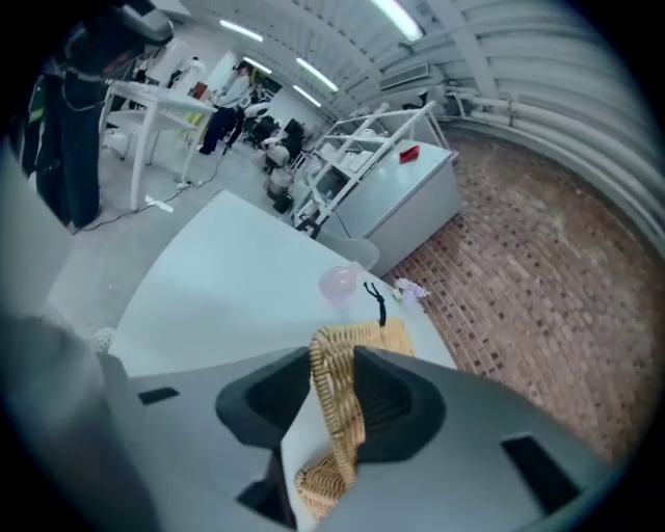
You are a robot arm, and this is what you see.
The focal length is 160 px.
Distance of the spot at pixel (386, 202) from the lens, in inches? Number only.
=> 37.2
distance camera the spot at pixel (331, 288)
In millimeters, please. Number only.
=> 330
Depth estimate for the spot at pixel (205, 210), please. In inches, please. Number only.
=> 9.6
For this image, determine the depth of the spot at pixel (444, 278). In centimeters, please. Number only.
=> 106.8
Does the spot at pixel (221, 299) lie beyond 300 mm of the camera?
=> No.
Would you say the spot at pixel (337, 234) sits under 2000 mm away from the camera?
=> Yes.
